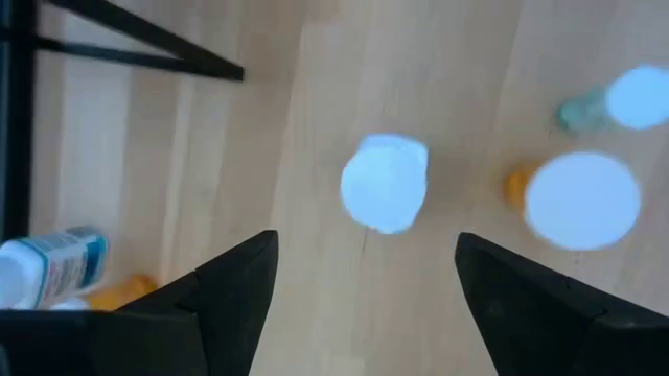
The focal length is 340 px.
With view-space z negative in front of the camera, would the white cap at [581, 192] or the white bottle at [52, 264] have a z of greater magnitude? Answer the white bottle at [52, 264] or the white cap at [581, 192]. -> The white bottle.
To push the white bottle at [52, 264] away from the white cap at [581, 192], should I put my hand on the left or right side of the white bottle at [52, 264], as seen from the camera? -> Right.
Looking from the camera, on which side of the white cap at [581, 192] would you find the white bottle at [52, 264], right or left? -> Left.
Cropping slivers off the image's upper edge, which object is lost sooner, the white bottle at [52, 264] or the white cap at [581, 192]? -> The white cap.
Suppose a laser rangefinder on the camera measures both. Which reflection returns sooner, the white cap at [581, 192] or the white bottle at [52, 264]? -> The white cap.
